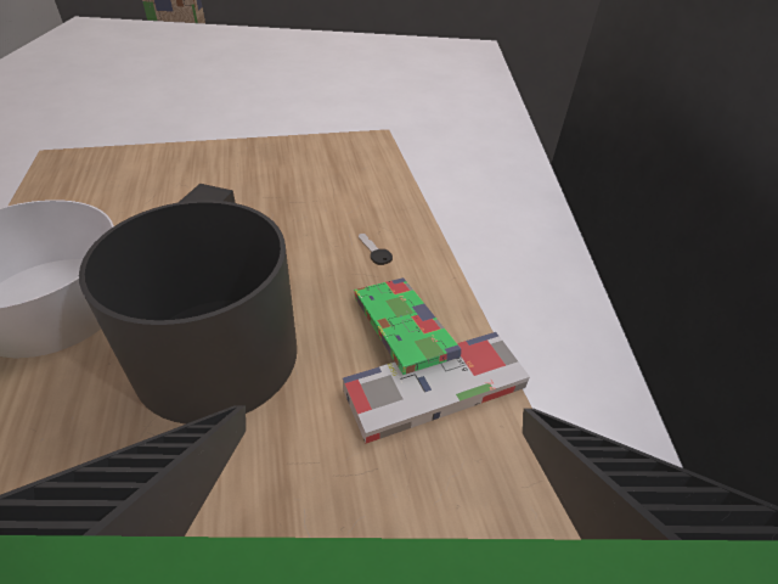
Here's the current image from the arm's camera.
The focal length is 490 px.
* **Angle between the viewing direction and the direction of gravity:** 47 deg
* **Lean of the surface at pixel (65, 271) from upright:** 90 deg
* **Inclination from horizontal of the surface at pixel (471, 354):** 0 deg
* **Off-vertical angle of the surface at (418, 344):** 81 deg
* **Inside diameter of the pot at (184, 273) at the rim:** 114 millimetres
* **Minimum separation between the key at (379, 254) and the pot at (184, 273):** 104 millimetres
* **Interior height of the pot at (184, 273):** 96 millimetres
